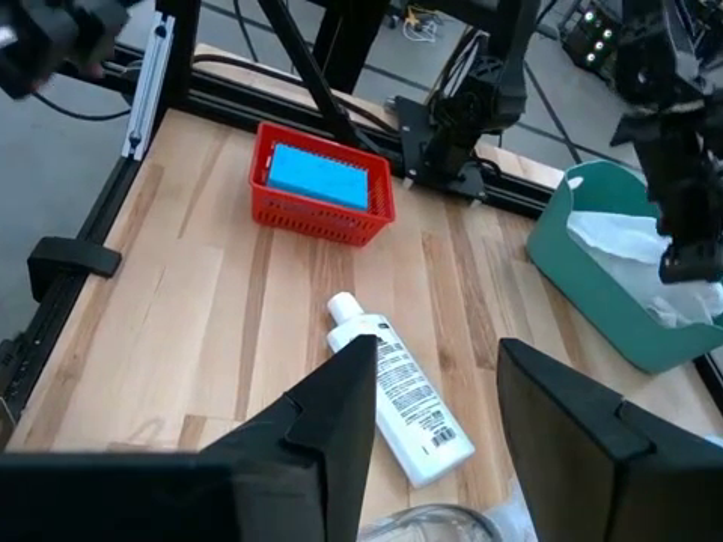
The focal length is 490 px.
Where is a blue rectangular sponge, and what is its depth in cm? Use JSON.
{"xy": [309, 175], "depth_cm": 50.2}
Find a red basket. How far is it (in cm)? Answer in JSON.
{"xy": [282, 210], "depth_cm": 49.7}
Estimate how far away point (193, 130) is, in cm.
57.2
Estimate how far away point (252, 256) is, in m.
0.483
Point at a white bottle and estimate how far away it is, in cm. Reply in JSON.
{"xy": [427, 438], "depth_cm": 38.5}
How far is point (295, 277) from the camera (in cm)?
48.8
